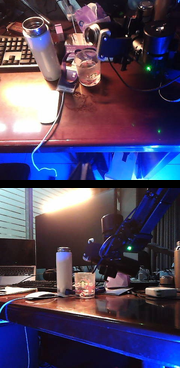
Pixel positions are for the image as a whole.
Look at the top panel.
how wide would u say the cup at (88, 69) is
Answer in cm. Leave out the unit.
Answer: 7.1
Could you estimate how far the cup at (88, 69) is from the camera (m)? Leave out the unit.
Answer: 0.511
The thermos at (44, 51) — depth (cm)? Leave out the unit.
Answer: 49.1
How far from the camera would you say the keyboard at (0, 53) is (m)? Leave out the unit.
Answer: 0.638
